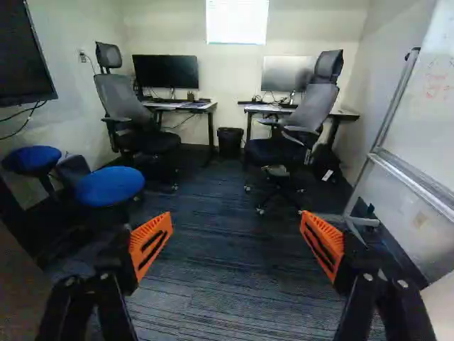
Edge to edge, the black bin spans 0.3 meters.
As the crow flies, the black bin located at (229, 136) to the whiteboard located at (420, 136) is 1.9 meters.
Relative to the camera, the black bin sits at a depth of 2.3 meters.
